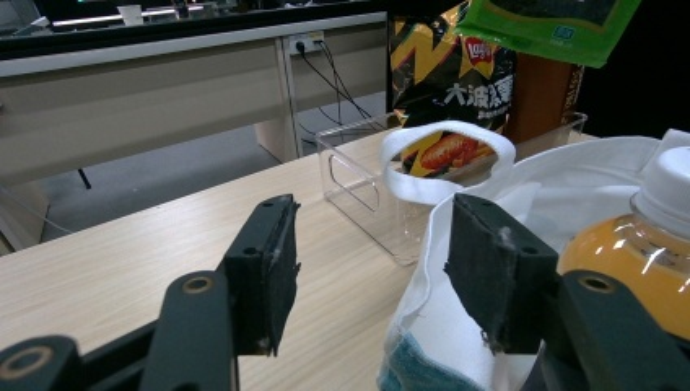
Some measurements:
Which one is more distant from the lens: the surface at (x=264, y=149) or the black chip bag @ (x=448, y=74)? The surface at (x=264, y=149) sits farther back.
What is the distance between the surface at (x=593, y=46) and the black chip bag @ (x=448, y=74), measured point to point? Roughly 0.115 m.
Which is at less depth: the surface at (x=305, y=241) or the surface at (x=166, y=131)? The nearer one is the surface at (x=305, y=241).
If you measured straight from the surface at (x=157, y=264) to the surface at (x=75, y=215) with a ruler, what would you get? Estimated: 1.660 m.
From where this photo was taken, how far away is the surface at (x=593, y=46)? Depth: 0.265 m.
Please report the distance between the lens and the surface at (x=75, y=215). 1.613 m, roughly.
Out of the surface at (x=157, y=264) and the surface at (x=147, y=351), which is closer in? The surface at (x=147, y=351) sits closer.
How far are the surface at (x=264, y=149) and the surface at (x=305, y=241) from each other? Looks like 1.860 m.
